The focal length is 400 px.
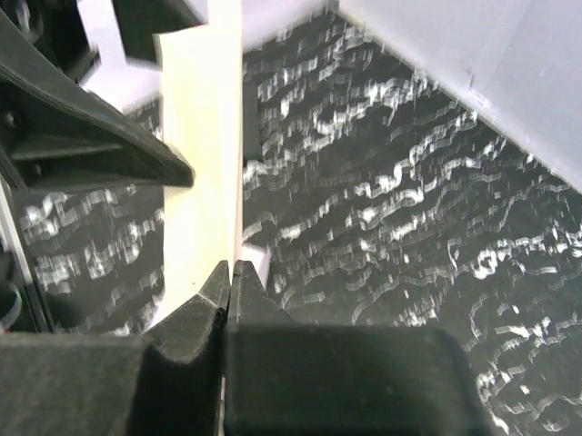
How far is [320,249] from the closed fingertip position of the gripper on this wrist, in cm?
40.4

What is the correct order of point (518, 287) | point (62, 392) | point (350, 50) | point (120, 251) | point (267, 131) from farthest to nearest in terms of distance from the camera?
point (350, 50) > point (267, 131) > point (120, 251) > point (518, 287) > point (62, 392)

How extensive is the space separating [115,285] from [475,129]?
0.59 metres

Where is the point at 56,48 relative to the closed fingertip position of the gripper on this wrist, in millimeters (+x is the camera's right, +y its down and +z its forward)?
(-106, -112, 56)

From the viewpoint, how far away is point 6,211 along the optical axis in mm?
601

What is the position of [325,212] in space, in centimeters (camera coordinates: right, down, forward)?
(4.8, -0.9, 57.6)

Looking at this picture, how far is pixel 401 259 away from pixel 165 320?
1.584ft

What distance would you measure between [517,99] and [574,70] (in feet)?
0.28

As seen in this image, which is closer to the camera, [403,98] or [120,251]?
[120,251]

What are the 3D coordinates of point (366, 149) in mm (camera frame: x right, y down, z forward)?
(115, -107, 629)

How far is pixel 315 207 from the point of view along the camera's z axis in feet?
1.90

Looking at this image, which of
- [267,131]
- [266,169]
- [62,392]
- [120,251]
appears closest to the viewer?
[62,392]

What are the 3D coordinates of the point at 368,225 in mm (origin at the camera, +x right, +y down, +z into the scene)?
(107, 11, 562)

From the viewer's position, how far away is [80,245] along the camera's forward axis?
0.56 metres

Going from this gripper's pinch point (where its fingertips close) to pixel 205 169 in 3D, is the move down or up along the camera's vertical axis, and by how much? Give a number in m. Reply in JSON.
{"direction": "up", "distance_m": 0.042}

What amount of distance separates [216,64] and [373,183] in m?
0.46

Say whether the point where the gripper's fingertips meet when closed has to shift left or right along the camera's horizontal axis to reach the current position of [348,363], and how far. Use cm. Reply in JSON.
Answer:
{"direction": "right", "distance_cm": 2.6}

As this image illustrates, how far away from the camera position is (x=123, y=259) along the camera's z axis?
1.809 feet

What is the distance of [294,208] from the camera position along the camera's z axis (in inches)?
22.86

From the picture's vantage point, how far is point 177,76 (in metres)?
0.19

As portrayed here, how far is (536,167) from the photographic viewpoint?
598 mm

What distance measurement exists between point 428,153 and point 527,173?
0.447ft

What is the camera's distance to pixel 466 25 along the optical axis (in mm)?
620

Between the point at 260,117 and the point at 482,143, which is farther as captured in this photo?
the point at 260,117

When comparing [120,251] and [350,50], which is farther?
[350,50]

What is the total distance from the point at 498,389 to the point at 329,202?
0.30 m

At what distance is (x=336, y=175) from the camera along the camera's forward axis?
0.61 m
